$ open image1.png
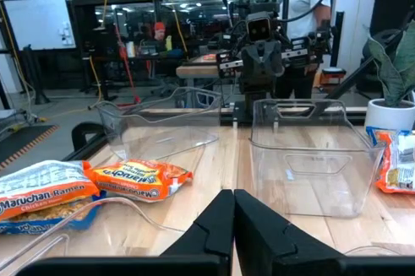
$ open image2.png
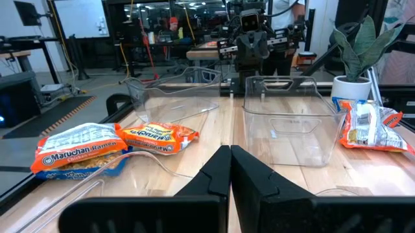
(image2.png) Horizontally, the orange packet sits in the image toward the left.
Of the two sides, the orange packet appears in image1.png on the left.
